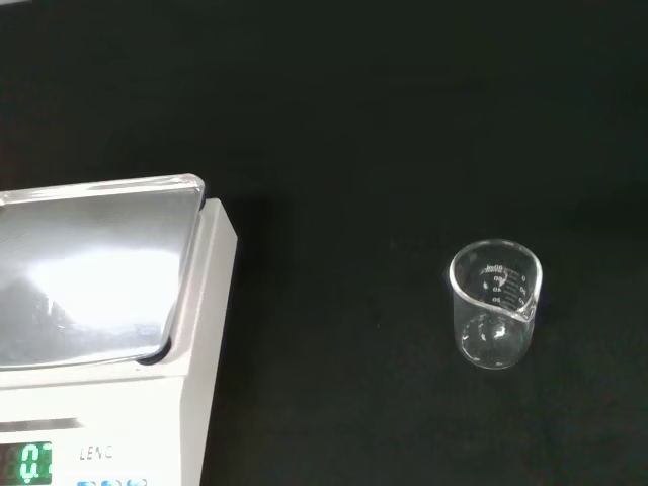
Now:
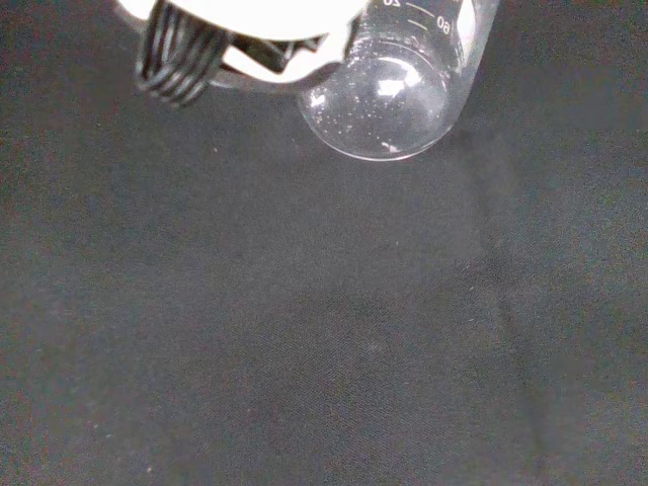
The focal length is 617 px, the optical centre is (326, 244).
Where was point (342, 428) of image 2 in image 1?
out of view
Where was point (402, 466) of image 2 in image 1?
out of view
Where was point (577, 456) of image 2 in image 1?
out of view
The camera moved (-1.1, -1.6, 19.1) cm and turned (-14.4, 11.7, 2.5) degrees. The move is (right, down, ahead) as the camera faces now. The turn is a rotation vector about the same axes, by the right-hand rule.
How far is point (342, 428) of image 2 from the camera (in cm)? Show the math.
Same point in image 1: out of view, so can't triangulate
Depth ~ 21.1 cm
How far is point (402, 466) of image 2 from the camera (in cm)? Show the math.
Same point in image 1: out of view, so can't triangulate
Depth ~ 20.6 cm
